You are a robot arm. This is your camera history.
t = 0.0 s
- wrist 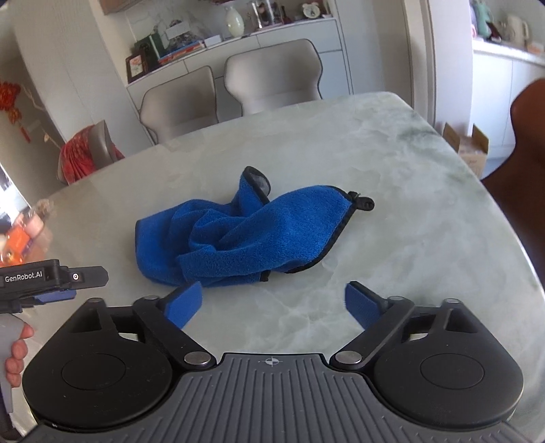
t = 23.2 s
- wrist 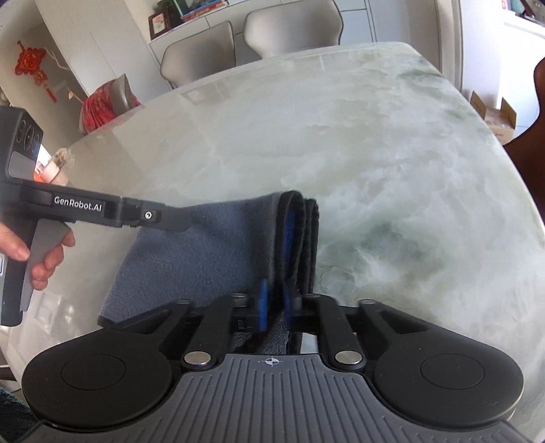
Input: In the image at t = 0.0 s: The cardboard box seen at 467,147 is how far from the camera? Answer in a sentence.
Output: The distance from the camera to the cardboard box seen at 467,147 is 100.5cm.
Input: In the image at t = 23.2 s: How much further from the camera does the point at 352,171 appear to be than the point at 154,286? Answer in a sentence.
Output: With the point at 154,286 set to zero depth, the point at 352,171 sits at 4.7cm.
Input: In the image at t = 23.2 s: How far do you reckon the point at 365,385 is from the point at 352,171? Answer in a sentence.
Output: The real-world distance between the point at 365,385 and the point at 352,171 is approximately 21.7cm.
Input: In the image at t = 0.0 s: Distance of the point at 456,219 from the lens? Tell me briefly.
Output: Measured from the camera, the point at 456,219 is 26.1cm away.
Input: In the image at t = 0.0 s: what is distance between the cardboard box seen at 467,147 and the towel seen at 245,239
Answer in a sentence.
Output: The Euclidean distance from the cardboard box seen at 467,147 to the towel seen at 245,239 measures 133.5cm.
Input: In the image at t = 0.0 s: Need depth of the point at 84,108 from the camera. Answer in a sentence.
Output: The estimated depth of the point at 84,108 from the camera is 125.2cm.
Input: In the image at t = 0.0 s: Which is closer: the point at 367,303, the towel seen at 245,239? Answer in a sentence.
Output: Weighing the point at 367,303 against the towel seen at 245,239 for camera distance, the nearer is the point at 367,303.
